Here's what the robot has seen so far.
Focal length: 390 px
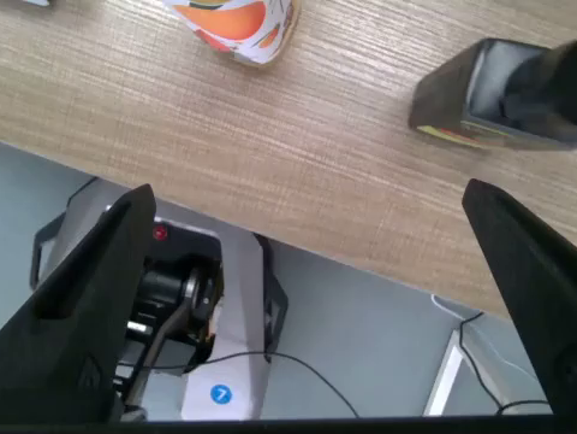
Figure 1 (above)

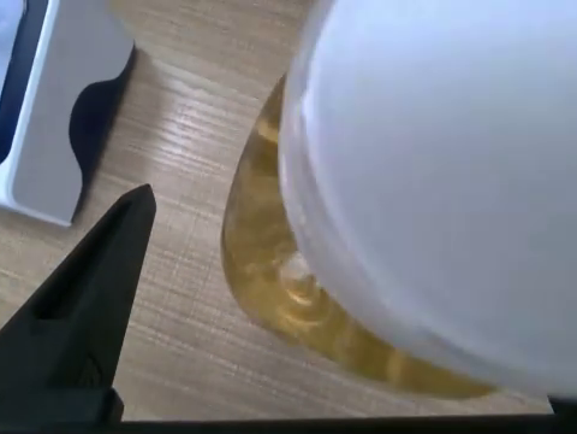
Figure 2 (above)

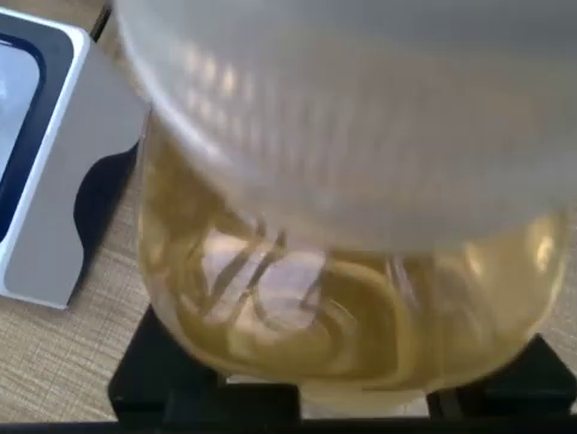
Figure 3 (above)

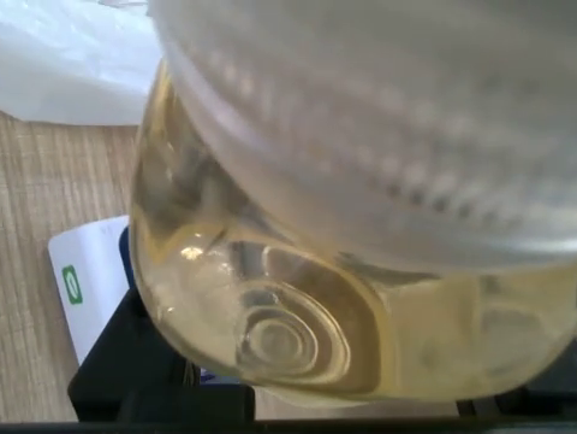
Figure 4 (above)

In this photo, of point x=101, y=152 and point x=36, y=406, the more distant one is point x=101, y=152.
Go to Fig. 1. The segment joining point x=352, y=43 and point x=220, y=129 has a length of 0.11 m.
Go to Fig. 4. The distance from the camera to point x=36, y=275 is 0.18 m.
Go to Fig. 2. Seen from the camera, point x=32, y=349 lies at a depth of 0.07 m.
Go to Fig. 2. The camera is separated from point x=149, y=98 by 0.21 m.
